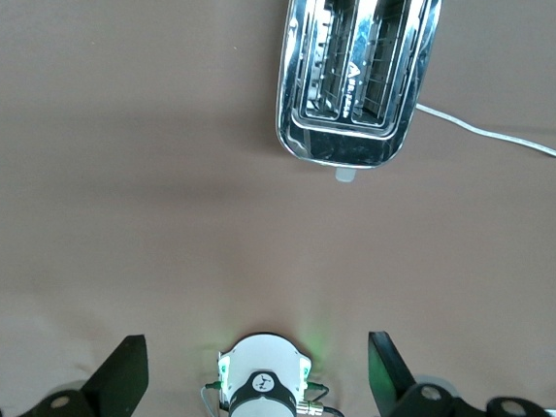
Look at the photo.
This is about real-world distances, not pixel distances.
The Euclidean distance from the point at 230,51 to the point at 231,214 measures 10.3 inches.
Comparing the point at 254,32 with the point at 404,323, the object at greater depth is the point at 404,323.
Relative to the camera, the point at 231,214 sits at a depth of 25.6 inches.
